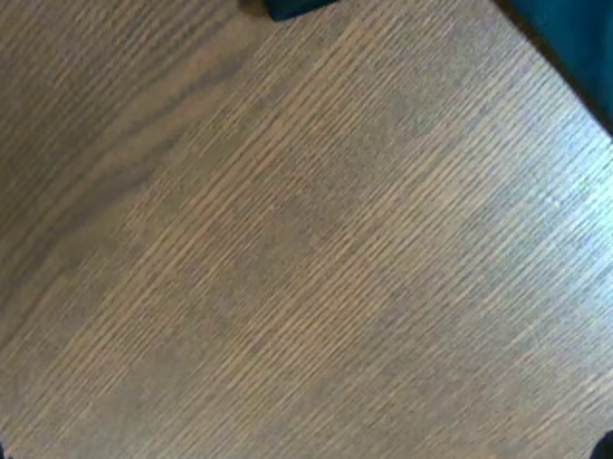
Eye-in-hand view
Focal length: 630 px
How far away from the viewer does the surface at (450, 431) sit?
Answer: Roughly 9.9 inches.
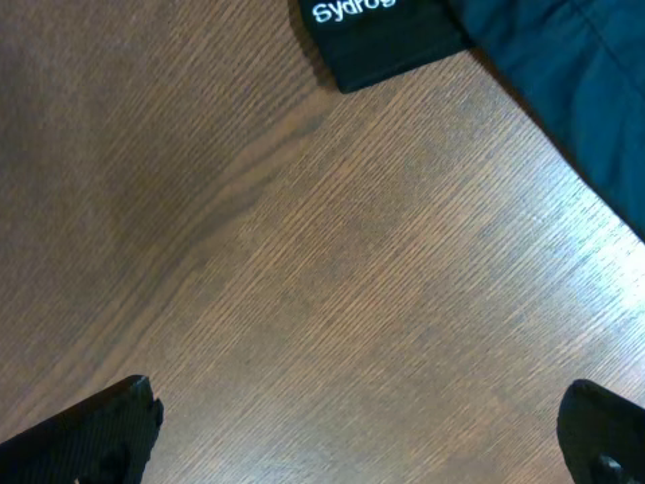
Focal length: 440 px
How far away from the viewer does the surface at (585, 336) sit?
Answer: Roughly 9.2 inches.
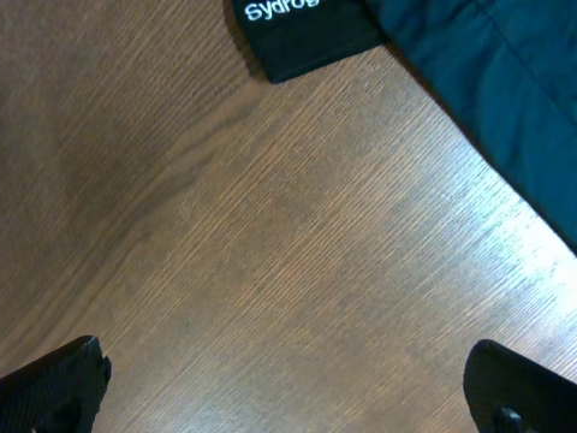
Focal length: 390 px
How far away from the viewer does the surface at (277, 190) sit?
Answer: Roughly 9.1 inches.
